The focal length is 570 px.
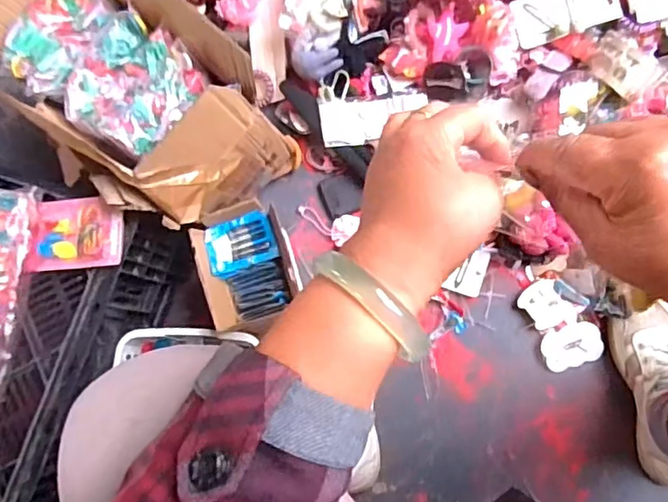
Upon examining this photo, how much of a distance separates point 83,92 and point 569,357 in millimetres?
666

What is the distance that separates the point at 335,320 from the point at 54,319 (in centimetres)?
53.1

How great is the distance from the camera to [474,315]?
759 millimetres

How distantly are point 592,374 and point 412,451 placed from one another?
259 mm

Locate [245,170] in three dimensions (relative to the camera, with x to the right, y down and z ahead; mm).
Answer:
(-100, -93, 709)

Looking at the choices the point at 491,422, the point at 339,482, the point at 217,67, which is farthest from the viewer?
the point at 491,422

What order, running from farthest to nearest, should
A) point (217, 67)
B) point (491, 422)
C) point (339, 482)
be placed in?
point (491, 422) > point (217, 67) > point (339, 482)

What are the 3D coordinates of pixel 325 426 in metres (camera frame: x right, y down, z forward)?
(-0.003, 0.081, 0.260)

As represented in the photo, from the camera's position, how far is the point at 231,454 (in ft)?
0.819

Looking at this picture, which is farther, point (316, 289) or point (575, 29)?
point (575, 29)

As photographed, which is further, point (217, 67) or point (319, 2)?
point (319, 2)

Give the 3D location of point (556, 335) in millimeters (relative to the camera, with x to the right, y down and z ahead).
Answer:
(298, 114, 725)

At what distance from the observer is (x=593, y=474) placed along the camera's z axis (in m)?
0.697

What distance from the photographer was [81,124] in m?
0.674

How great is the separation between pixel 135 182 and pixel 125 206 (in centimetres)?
3.7

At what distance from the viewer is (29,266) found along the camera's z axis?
2.208 ft

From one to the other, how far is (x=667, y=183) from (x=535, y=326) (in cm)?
54.4

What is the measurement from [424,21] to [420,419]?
53.2cm

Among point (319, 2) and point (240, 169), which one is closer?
point (240, 169)

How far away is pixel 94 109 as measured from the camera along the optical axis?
685mm

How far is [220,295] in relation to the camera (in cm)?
72.0

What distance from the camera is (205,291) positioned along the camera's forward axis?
2.319 feet

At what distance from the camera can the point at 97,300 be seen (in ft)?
2.225
